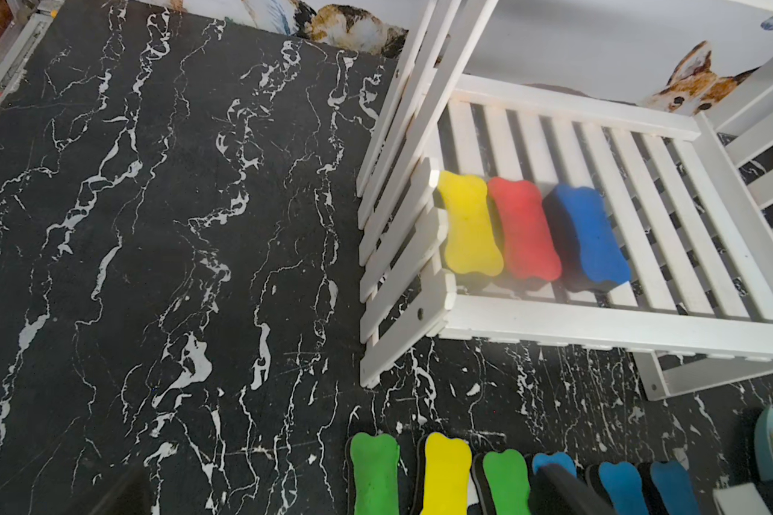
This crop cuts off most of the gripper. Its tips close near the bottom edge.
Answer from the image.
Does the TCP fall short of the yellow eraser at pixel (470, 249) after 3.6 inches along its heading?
Yes
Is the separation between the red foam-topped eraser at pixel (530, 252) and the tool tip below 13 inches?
Yes
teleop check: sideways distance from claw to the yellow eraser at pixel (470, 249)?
2.9 inches to the right
